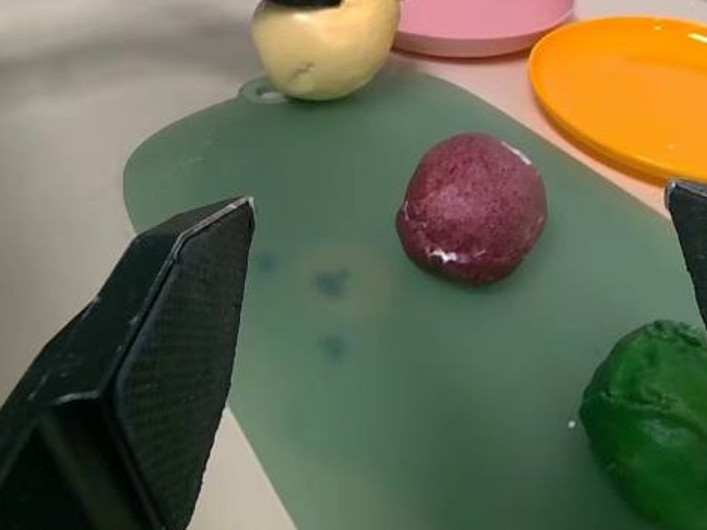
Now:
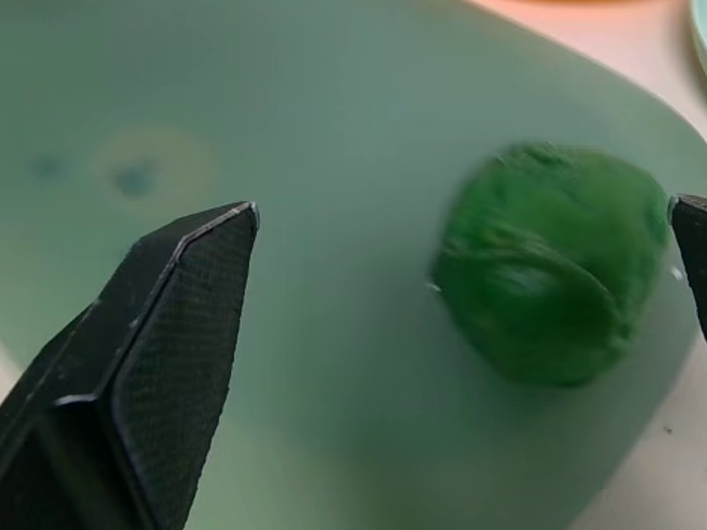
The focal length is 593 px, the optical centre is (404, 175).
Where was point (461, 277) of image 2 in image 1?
[612, 420]
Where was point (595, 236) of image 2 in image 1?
out of view
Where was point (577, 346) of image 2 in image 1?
out of view
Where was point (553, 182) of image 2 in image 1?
[696, 358]
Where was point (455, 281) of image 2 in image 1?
[605, 423]
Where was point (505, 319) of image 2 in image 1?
[648, 462]
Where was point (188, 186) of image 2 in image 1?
[375, 299]
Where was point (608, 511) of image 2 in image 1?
out of view
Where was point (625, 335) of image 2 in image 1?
out of view
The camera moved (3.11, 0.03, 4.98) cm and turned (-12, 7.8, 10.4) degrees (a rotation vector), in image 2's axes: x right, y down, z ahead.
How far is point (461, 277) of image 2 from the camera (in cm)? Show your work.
Same point in image 1: (612, 420)
Lens distortion: small
Corrected for the turn = (612, 420) rotated by (12, -7.8, -10.4) degrees = (543, 248)
Shift in x = 543 − 461 = 82 px
Pixels from centre = 543 − 404 = 139 px
Depth = (focal length × move right − pixels from centre × move ahead) ÷ shift = (593 × 3.11 − 139 × 4.98) ÷ 82 = (1844.23 − 692.22) ÷ 82 = 1152.01 ÷ 82 = 14.0 cm
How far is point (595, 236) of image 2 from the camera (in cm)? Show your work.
Same point in image 1: out of view, so can't triangulate
Depth by eye ≈ 12.8 cm
